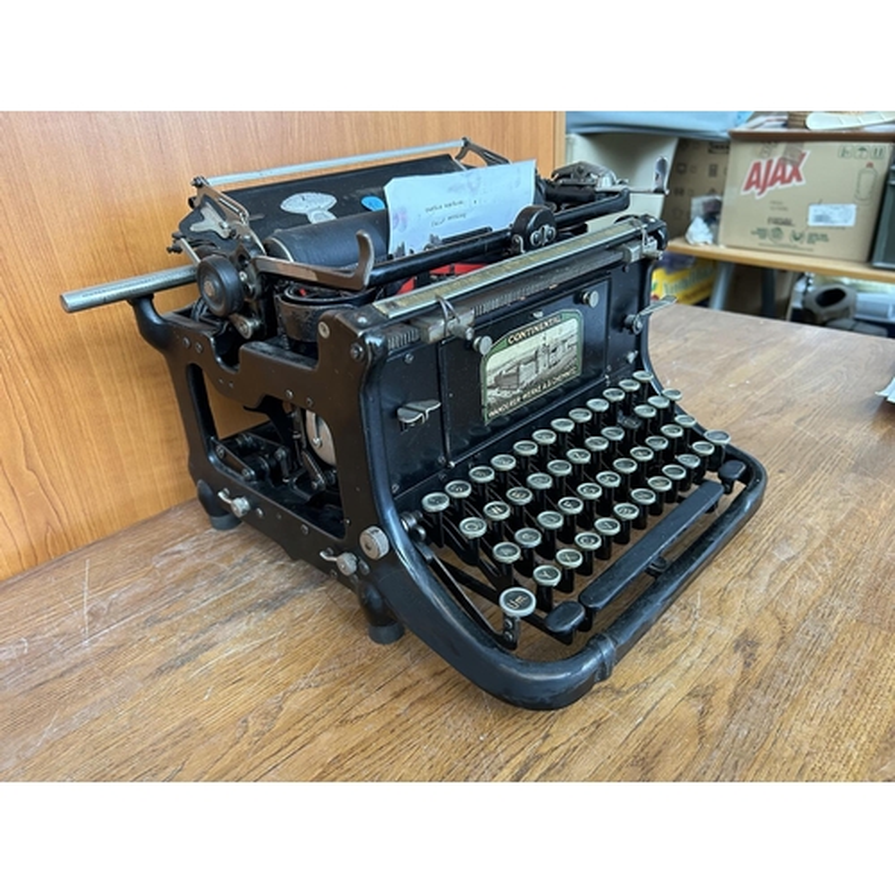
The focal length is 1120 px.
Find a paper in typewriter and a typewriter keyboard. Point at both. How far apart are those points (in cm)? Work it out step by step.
Paper in typewriter: at (455, 204), depth ≈ 68.7 cm
Typewriter keyboard: at (577, 511), depth ≈ 68.2 cm
Offset across the image ≈ 20.1 cm
Depth offset = 68.7 − 68.2 = 0.5 cm
Total distance = √(offset across the image² + depth offset²) = √(20.1² + 0.5²) = 20.1 cm
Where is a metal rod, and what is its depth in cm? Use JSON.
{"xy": [330, 163], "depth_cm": 81.1}
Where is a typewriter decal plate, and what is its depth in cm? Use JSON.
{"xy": [530, 362], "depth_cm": 72.2}
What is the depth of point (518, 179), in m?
0.725
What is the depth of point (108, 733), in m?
0.622
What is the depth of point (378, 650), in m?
0.667
